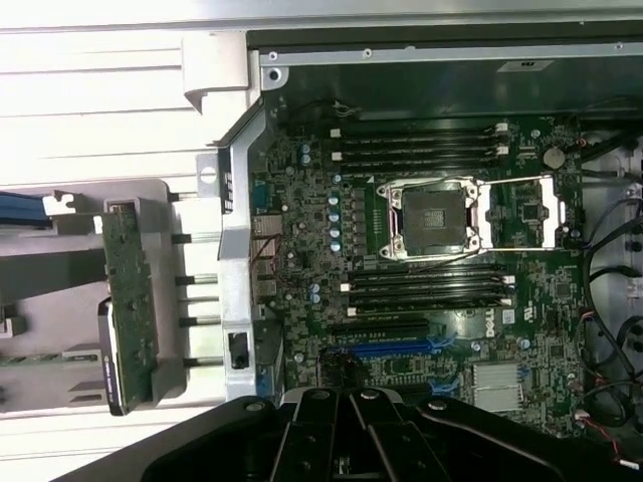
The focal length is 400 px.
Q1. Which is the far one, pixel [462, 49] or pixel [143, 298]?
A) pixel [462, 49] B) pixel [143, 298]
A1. B

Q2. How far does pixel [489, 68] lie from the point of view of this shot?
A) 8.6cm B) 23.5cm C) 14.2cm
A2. B

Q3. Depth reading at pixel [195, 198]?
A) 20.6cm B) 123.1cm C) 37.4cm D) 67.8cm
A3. C

